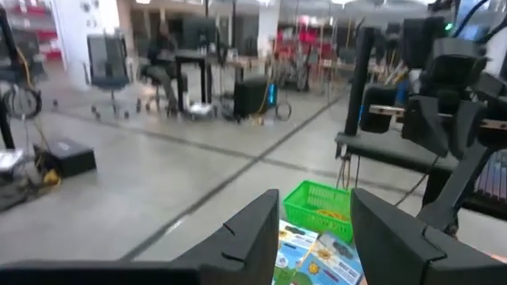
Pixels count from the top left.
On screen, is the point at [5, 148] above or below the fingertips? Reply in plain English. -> In the picture, the point at [5, 148] is above the fingertips.
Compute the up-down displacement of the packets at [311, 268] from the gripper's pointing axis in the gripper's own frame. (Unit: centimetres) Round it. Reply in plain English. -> 22 cm down in the tool frame.
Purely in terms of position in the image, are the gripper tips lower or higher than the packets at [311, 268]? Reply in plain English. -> In the image, the gripper tips appear higher than the packets at [311, 268].
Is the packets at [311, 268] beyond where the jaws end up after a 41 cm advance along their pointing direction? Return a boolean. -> false
